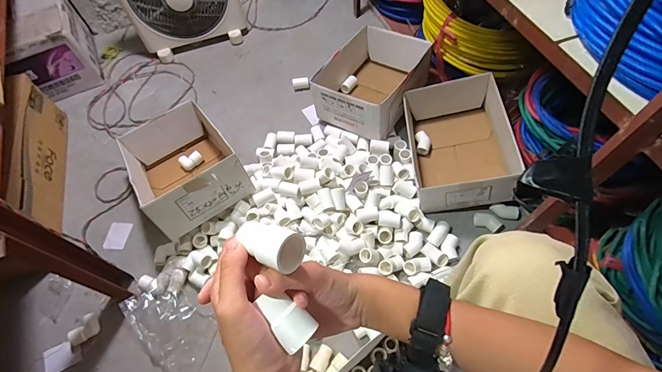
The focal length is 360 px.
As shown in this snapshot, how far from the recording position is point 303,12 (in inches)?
50.80

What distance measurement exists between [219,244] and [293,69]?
24.88 inches

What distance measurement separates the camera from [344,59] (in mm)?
1039

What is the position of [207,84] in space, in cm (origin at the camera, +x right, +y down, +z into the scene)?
(-39.8, -32.8, 115.3)

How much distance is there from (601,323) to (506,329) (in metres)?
0.096

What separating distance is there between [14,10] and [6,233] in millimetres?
938

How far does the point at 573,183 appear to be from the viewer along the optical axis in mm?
153

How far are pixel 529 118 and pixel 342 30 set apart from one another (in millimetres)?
735

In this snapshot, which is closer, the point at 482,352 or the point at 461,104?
the point at 482,352

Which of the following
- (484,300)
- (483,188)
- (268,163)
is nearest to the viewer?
(484,300)

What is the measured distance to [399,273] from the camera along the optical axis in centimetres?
80.2

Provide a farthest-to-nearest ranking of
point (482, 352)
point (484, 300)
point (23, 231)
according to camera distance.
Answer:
point (23, 231) → point (484, 300) → point (482, 352)

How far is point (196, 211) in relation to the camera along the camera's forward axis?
783 millimetres

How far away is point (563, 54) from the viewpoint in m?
0.536

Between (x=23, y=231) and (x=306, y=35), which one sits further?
(x=306, y=35)

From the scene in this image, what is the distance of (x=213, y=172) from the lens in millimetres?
756

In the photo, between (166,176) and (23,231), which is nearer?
(23,231)

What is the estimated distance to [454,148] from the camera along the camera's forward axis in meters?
0.951

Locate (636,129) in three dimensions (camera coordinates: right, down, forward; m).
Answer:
(0.386, -0.071, 0.451)

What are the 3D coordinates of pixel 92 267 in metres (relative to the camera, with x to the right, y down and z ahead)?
(-0.465, 0.160, 0.696)

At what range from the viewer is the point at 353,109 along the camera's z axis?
35.58 inches

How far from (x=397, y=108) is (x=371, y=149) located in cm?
12.4

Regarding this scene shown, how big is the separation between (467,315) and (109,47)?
1.421 metres
